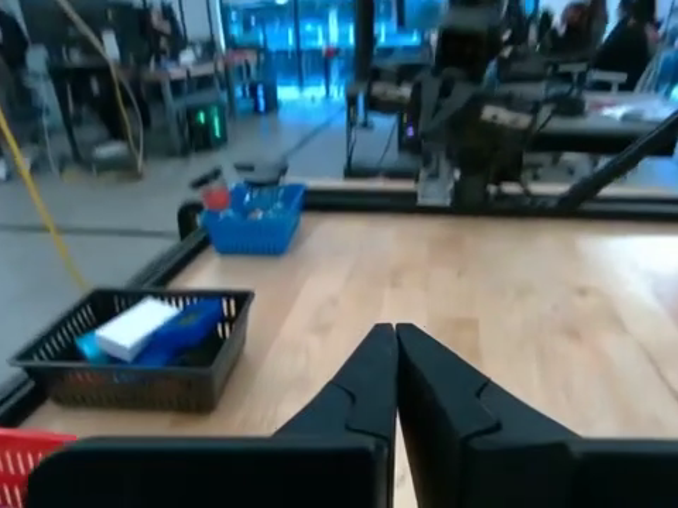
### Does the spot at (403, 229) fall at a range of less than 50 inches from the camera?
yes

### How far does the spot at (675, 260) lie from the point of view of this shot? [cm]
Looks like 54.0 centimetres.

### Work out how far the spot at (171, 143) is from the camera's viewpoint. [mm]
The depth is 4286 millimetres.

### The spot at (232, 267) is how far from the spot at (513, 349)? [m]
Around 0.339 metres.

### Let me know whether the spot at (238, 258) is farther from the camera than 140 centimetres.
no

